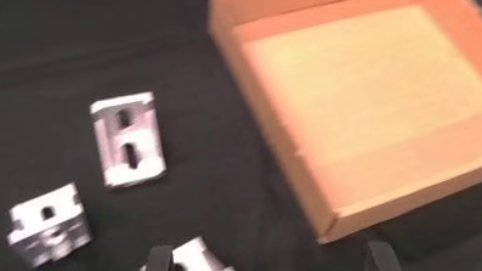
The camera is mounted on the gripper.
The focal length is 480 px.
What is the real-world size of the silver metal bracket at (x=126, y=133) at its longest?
5.5 cm.
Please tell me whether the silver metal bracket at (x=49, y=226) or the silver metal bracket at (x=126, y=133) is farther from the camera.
The silver metal bracket at (x=126, y=133).
